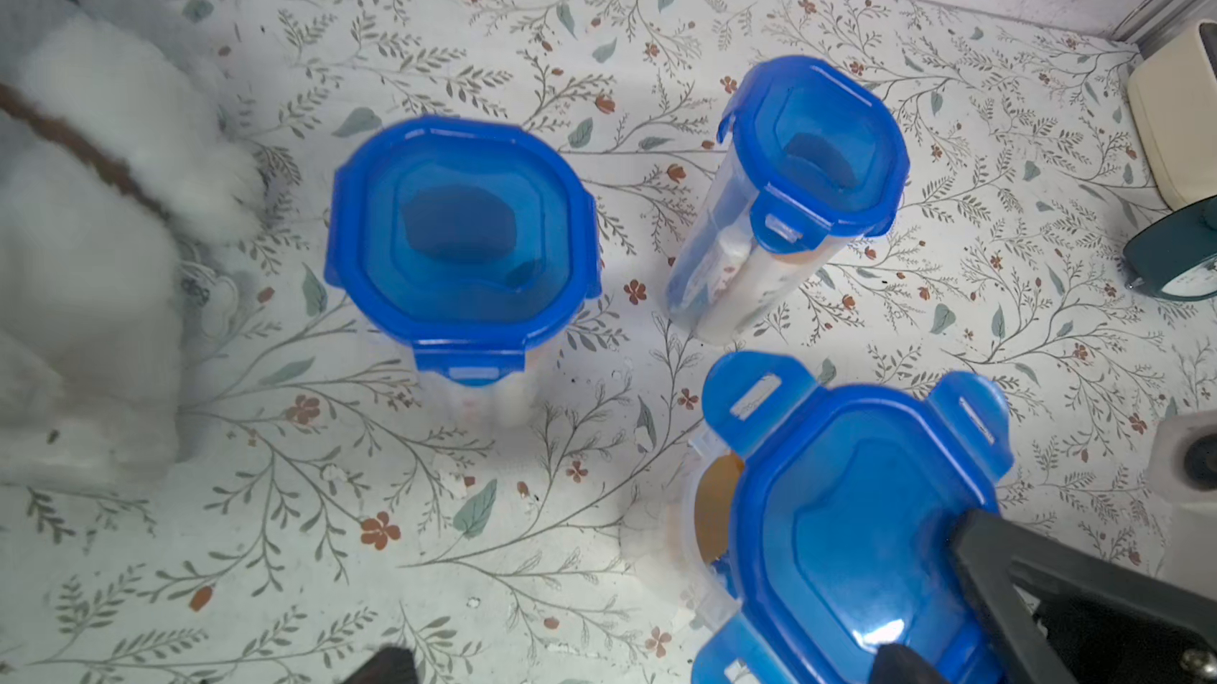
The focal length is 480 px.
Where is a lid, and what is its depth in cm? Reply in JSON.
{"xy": [462, 253], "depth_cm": 16.4}
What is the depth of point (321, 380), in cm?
26.9
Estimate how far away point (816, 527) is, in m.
0.13
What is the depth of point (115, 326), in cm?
20.8
